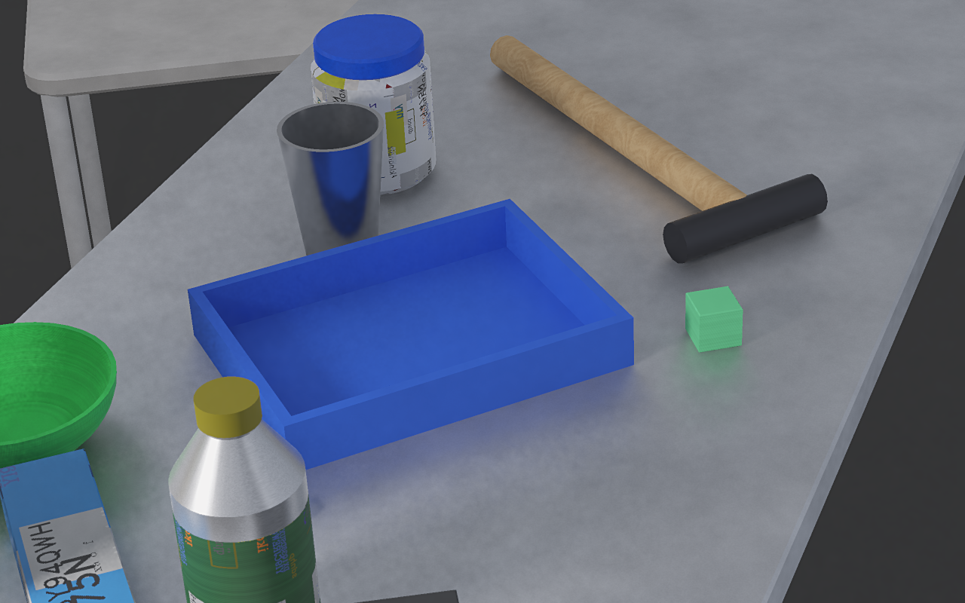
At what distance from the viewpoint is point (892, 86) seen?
1477mm

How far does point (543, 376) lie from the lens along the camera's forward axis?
45.90 inches

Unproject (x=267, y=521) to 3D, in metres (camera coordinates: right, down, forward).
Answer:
(-0.098, 0.100, 0.931)

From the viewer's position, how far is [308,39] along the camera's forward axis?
2.38 metres

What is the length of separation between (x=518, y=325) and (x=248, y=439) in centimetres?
33.0

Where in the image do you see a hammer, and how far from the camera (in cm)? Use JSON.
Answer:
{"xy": [667, 163], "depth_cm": 134.9}

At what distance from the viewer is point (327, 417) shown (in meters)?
1.11

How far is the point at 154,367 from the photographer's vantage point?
121.2 centimetres

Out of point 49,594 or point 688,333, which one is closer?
point 49,594

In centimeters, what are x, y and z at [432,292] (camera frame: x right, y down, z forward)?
(-3.1, -0.5, 126.3)

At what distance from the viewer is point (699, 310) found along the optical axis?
3.905 feet

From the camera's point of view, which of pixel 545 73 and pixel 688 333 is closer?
pixel 688 333

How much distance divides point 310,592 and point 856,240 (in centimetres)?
48.9

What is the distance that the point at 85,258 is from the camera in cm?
132.1

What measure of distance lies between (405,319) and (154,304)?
16.1 cm

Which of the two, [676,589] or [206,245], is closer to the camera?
[676,589]

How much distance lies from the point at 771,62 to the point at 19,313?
4.979 feet

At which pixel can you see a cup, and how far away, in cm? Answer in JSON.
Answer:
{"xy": [334, 176], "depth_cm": 125.4}

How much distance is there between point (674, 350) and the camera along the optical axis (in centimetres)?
120.4
